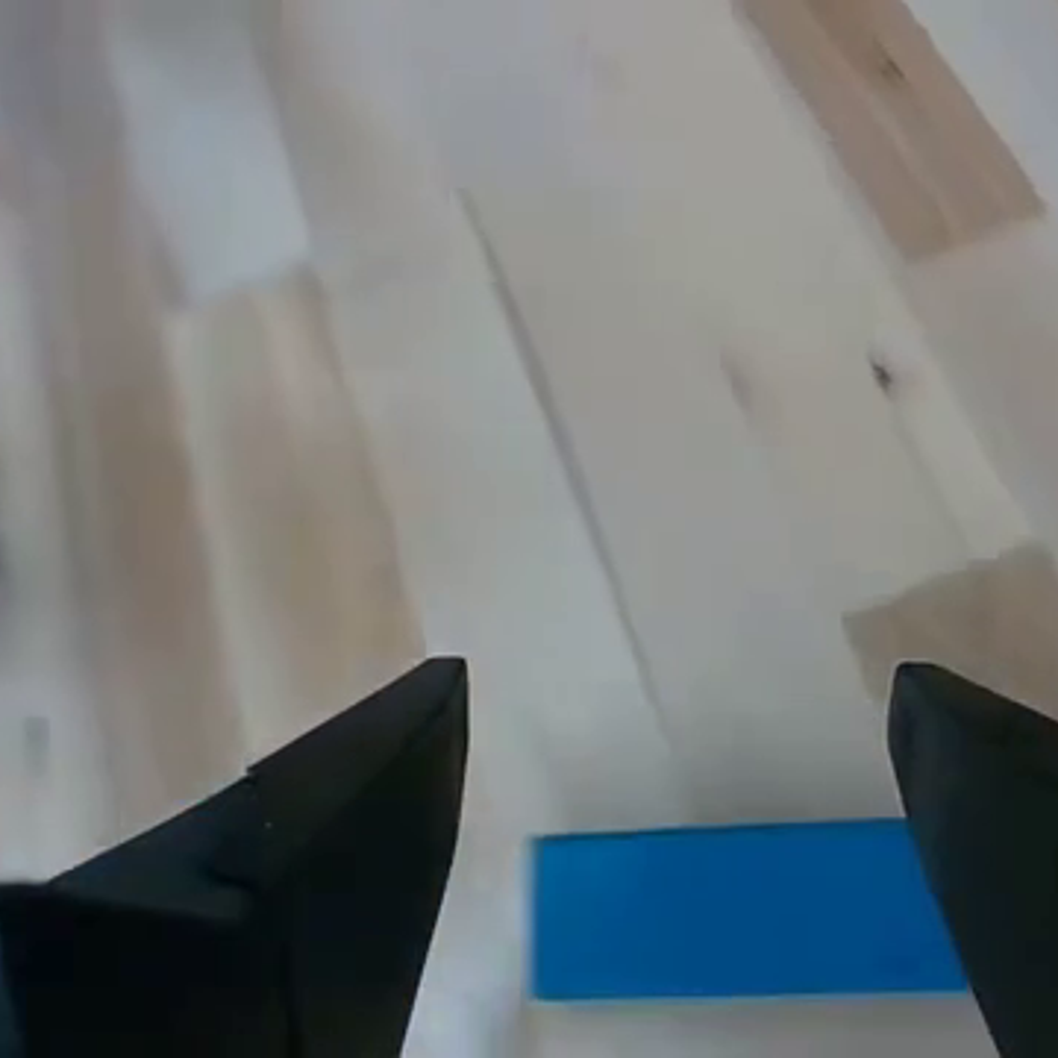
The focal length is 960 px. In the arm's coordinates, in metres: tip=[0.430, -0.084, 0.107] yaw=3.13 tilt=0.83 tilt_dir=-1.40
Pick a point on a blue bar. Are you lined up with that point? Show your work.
Blue bar: pixel (745, 909)
Spot straight below the gripper: (742, 825)
Error right in the picture ≈ -0.001 m
Error up in the picture ≈ -0.015 m
Picture right, in the arm's axes = (cos(yaw), sin(yaw)) = (cos(3.13), sin(3.13)) = (-1.000, 0.012)
Picture up, in the arm's axes = (-sin(yaw), cos(yaw)) = (-0.012, -1.000)
Move = error right × picture right + error up × picture up = -0.001 × (-1.000, 0.012) + (-0.015) × (-0.012, -1.000) = (0.001, 0.015) m
New position = tip + move = (0.430, -0.084) + (0.001, 0.015) = (0.431, -0.069) m
Distance to move = √(0.001² + 0.015²) = 0.015 m
Lined up (within 0.02 m)? 0.015 < 0.02, so yes
